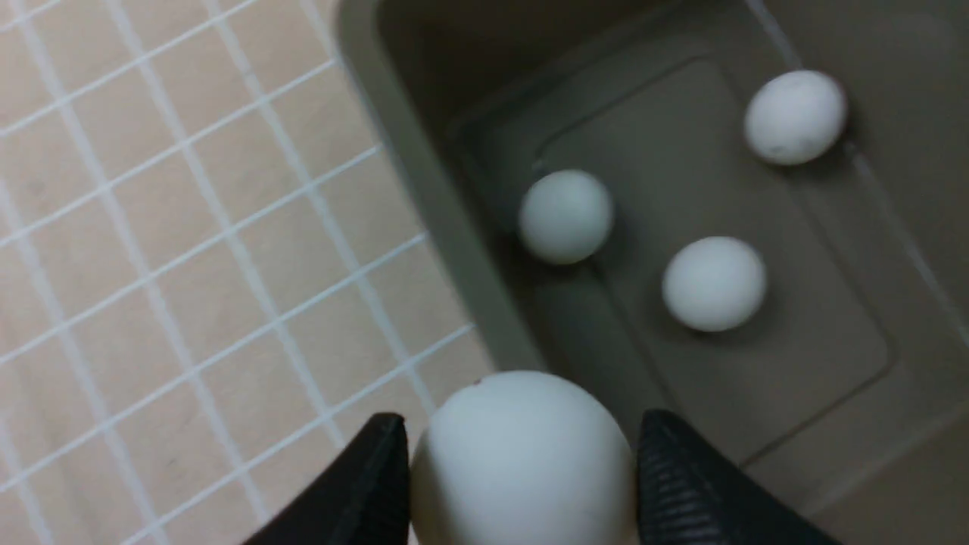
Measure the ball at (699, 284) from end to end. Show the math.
True span ~ 4.1 cm
Endpoints: (662, 284), (766, 284)
Span in pixels = 766 - 662 = 104 px
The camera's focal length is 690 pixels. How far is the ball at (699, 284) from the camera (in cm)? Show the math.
Distance from the camera = focal length * true span / span in pixels = 690 * 4.1 / 104 = 27.2 cm
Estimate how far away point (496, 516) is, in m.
0.101
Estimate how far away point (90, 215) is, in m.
0.309
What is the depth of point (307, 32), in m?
0.328
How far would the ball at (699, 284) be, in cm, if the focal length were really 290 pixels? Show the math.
Distance from the camera = focal length * true span / span in pixels = 290 * 4.1 / 104 = 11.4 cm
